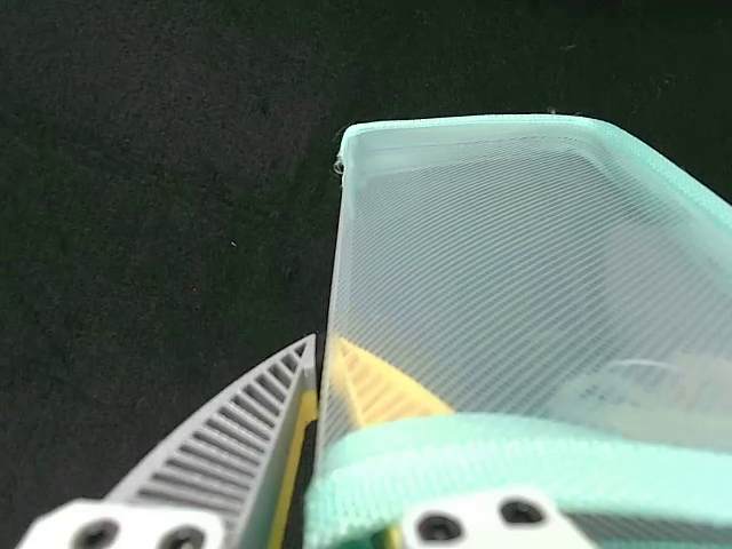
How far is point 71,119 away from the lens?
0.722 feet

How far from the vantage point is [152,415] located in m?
0.215

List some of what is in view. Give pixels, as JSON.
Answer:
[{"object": "mesh pouch", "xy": [514, 263]}]

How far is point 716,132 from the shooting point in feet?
0.783

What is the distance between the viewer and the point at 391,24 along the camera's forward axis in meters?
0.231

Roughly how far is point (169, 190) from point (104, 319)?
0.197ft

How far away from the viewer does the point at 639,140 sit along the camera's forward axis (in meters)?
0.238

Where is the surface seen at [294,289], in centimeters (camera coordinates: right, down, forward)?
(-2.5, 0.9, 22.1)

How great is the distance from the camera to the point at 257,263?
0.221m

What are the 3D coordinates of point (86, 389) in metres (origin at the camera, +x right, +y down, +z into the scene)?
(-0.109, 0.050, 0.214)

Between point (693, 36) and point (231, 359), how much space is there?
25.6cm

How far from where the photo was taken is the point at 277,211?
22.3cm

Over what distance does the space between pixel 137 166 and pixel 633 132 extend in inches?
8.64

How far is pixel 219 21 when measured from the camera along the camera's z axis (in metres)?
0.225
